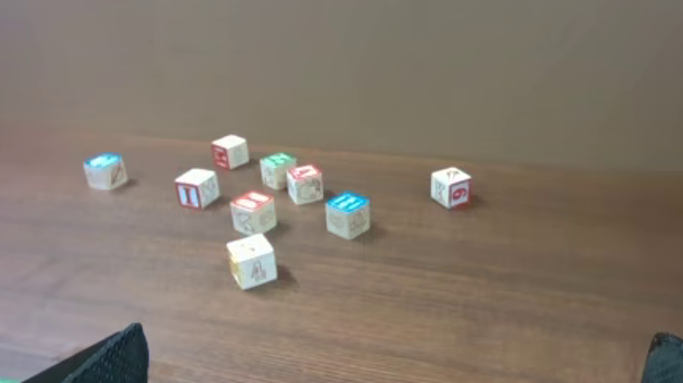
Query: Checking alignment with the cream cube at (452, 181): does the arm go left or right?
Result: right
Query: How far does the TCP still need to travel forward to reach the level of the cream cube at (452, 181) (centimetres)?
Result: 39.5 centimetres
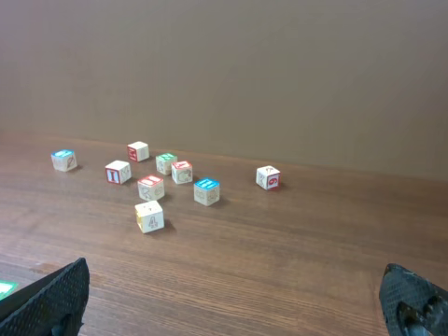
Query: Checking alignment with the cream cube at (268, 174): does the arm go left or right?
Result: right
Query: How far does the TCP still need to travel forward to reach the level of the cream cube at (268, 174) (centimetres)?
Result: 39.4 centimetres
